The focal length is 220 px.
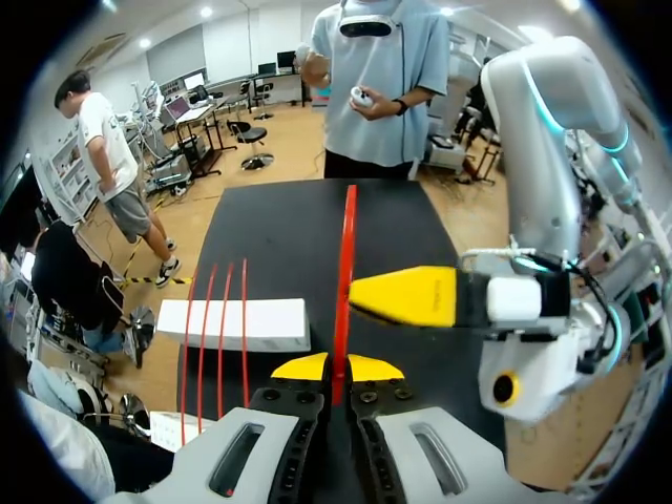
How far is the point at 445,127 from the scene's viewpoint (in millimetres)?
2020

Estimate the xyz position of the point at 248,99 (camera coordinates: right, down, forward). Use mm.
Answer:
(-1778, -3077, 3187)

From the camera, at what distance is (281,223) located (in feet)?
1.92

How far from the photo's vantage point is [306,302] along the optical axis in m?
0.45

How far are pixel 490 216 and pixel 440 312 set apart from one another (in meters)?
2.32

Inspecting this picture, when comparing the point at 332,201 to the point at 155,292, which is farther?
the point at 155,292

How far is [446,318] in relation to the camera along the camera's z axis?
0.09 meters

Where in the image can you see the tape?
(344,264)

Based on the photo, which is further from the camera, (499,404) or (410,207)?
(410,207)

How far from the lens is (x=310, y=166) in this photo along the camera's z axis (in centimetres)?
215.5

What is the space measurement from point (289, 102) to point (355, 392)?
5.06 metres

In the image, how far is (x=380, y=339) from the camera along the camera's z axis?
0.41 metres

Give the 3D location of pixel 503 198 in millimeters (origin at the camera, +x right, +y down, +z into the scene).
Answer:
(1940, -719, 2069)

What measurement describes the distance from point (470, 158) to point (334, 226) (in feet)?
9.78

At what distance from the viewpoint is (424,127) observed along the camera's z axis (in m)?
0.66

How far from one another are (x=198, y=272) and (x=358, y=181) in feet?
1.84

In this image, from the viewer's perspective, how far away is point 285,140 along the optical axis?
2563 millimetres
